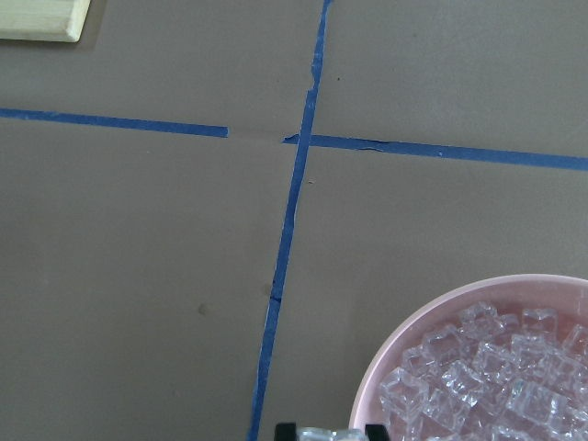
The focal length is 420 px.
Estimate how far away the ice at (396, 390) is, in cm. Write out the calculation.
True size ≈ 3.0 cm
Edges: (382, 382), (423, 405)
Apparent size = √((423 - 382)² + (405 - 382)²) = 47 px
Depth = focal length × true size / apparent size = 420 × 3.0 / 47 = 26.8 cm
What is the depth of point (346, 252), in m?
0.349
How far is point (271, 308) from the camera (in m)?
0.354
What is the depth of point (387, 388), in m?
0.276
